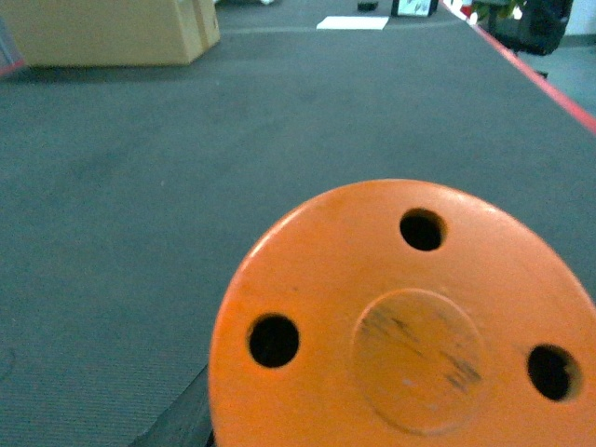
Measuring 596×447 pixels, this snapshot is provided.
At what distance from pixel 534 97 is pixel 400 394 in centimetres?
80.3

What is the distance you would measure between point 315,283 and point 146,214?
1.389 feet

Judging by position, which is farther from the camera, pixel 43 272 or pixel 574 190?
pixel 574 190

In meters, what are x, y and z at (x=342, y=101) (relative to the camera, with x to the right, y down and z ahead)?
(0.070, -0.248, 0.711)

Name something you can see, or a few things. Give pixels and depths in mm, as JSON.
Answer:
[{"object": "orange cap", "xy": [400, 325], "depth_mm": 66}]

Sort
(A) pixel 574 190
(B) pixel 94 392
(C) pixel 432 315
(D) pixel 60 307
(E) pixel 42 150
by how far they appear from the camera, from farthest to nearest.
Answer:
(E) pixel 42 150, (A) pixel 574 190, (D) pixel 60 307, (B) pixel 94 392, (C) pixel 432 315

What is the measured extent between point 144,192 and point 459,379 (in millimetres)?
492

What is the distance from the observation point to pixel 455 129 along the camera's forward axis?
596 mm

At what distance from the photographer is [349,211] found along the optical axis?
76 mm

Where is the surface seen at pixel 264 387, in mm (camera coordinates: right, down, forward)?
(-7, 26, 63)

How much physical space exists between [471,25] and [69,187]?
3.693 ft

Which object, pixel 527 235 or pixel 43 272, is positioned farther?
pixel 43 272

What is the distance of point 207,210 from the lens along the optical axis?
448mm

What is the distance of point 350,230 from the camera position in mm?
74

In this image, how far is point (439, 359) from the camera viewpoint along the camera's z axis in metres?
0.064

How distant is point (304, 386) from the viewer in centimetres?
6.3

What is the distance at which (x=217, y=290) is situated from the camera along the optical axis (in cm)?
34.6

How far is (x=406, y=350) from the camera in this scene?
65 mm
